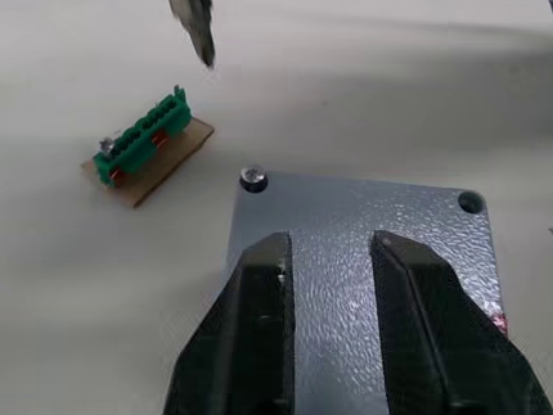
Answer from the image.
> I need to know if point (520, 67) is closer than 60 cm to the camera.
yes
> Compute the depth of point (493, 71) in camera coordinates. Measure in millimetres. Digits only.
254
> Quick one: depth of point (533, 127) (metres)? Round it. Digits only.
0.24
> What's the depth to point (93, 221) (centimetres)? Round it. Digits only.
19
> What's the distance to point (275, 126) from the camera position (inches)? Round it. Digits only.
9
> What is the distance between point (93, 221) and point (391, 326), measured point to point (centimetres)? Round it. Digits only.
14
